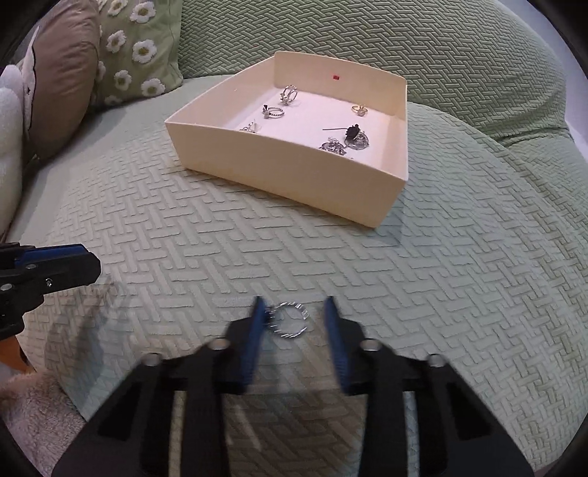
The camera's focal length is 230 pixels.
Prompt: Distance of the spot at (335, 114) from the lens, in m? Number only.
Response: 0.223

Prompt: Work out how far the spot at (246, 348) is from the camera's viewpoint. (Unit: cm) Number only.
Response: 7.8

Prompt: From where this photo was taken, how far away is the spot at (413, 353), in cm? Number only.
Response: 10.9

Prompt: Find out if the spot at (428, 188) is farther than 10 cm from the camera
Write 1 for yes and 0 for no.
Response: 1

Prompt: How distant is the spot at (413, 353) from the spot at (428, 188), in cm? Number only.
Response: 14.1

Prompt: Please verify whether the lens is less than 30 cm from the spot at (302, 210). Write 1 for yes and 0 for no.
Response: 1

